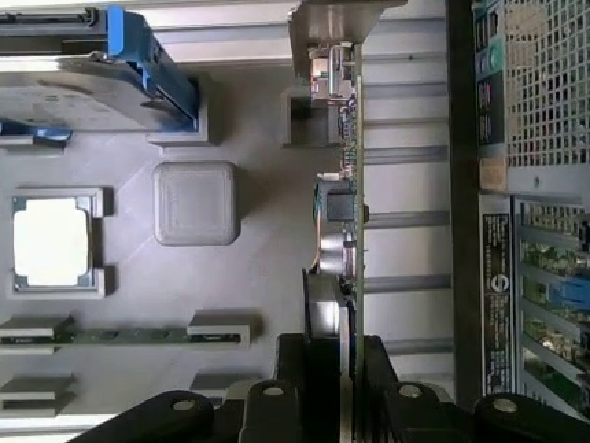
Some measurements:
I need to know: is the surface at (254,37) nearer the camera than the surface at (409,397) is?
no
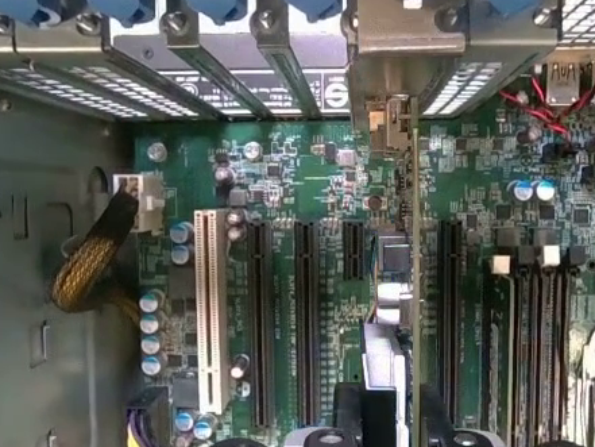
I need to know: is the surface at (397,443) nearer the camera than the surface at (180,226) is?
yes
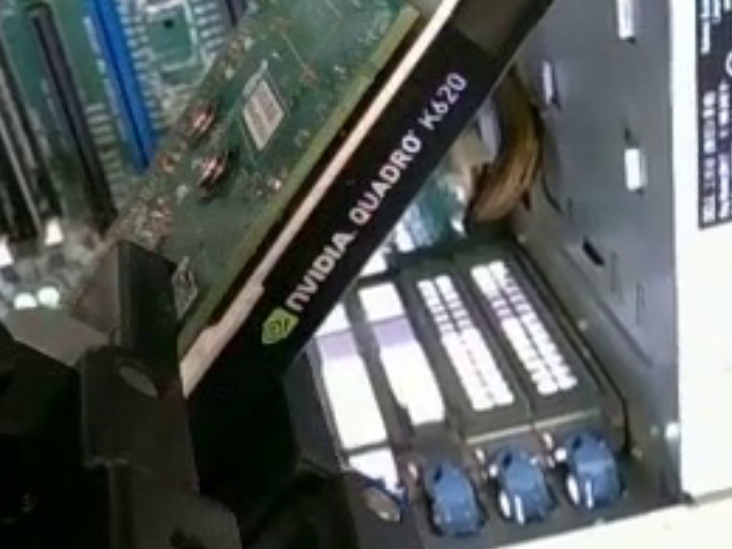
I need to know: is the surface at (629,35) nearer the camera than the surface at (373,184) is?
no
